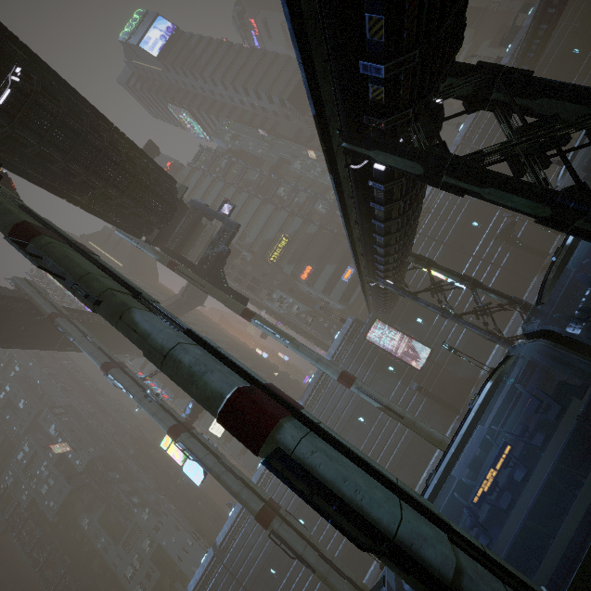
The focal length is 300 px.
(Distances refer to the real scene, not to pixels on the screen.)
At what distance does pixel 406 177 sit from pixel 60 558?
76.3m

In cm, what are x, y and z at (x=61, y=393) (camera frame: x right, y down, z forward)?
(-4801, 2020, 6086)

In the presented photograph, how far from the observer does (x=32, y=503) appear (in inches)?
2137

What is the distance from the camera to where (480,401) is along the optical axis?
9191 millimetres

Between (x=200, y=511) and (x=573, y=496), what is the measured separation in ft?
201

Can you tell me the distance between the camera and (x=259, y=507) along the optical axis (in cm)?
2011

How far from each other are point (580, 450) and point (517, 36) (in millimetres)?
49810

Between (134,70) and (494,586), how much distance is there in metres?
106

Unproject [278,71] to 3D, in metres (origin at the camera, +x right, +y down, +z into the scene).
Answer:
(-3.15, -42.24, 56.16)

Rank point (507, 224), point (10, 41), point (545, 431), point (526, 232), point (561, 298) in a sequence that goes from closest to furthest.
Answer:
point (545, 431) < point (10, 41) < point (561, 298) < point (507, 224) < point (526, 232)

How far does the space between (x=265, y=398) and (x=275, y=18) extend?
10102 centimetres

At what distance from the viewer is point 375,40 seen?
5.37 meters

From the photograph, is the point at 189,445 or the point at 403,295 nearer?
the point at 403,295

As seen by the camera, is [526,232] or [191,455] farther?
[526,232]

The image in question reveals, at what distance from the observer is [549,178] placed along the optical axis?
3145 centimetres

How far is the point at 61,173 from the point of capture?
705 inches

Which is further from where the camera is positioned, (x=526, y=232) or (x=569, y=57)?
(x=569, y=57)

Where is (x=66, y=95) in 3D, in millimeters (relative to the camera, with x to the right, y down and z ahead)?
(-12796, -11188, 16578)

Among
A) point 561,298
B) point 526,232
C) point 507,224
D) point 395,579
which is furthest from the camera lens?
point 526,232

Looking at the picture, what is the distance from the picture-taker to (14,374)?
6594 cm

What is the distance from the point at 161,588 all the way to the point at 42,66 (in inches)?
2693

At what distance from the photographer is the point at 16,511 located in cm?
5800

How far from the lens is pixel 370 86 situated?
634 centimetres
